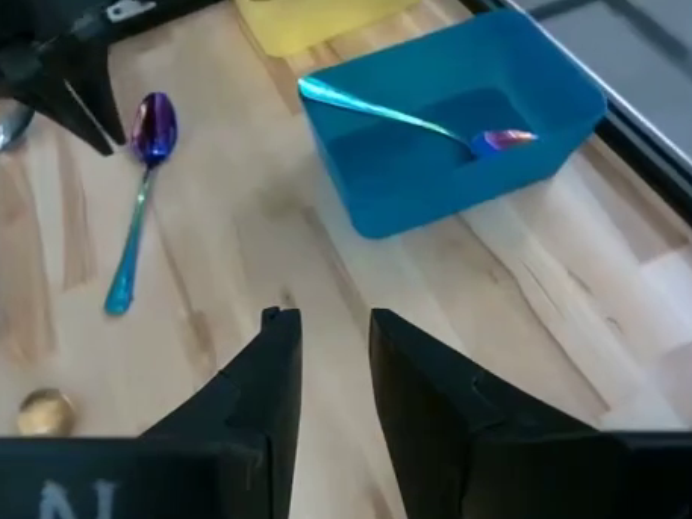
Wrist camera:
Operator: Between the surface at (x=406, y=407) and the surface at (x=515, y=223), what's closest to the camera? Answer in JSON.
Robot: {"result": "surface at (x=406, y=407)"}
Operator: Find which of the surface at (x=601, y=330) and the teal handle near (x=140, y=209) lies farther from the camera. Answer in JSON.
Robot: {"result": "teal handle near (x=140, y=209)"}
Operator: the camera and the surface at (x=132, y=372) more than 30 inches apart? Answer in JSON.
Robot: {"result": false}
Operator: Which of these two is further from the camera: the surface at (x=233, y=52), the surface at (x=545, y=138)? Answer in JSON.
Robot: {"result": "surface at (x=233, y=52)"}
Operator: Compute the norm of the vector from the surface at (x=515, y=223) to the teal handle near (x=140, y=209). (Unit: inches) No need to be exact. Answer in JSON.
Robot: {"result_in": 12}
